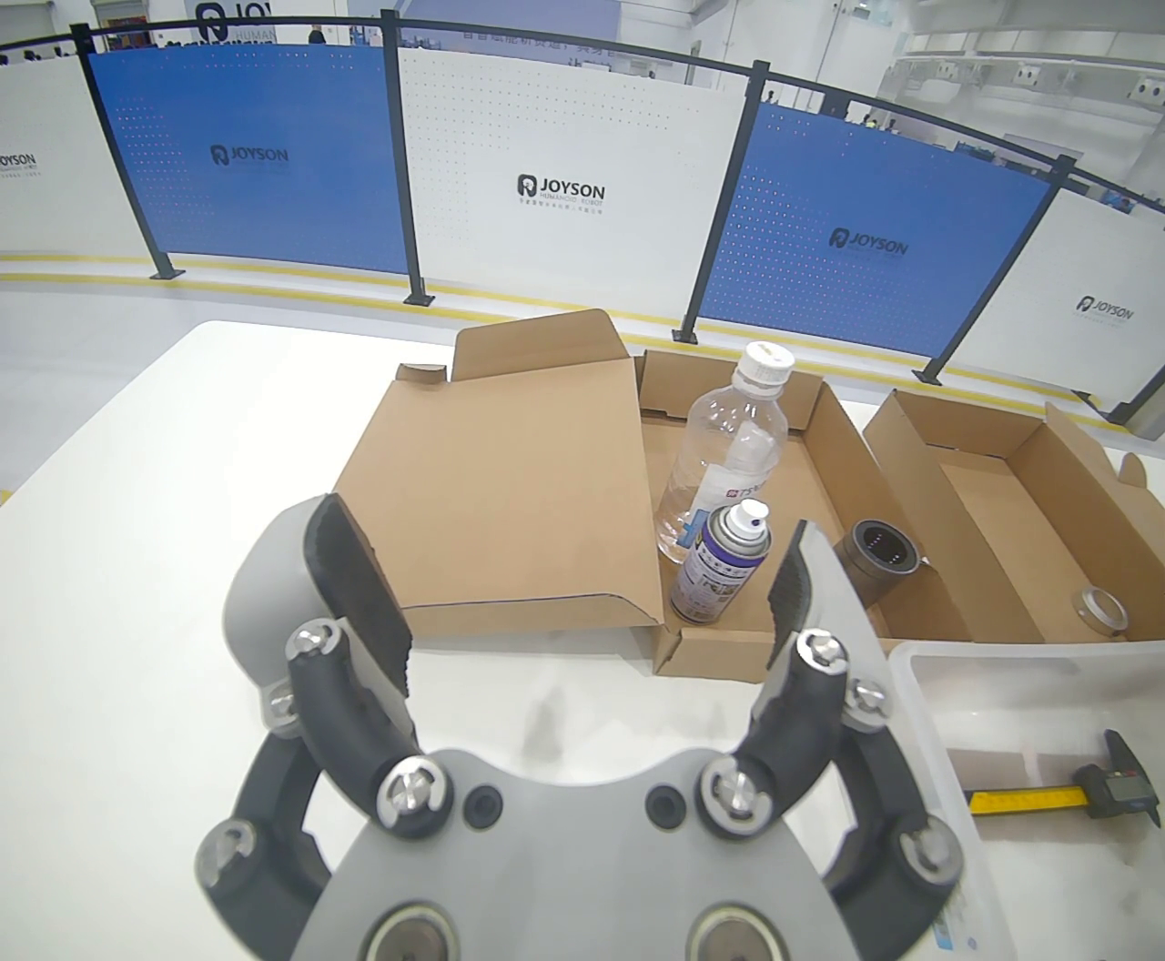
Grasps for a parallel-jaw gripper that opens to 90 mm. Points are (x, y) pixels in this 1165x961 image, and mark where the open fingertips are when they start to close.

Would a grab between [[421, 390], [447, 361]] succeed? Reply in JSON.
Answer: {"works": true}

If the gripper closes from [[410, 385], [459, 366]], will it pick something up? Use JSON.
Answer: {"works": false, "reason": "slips"}

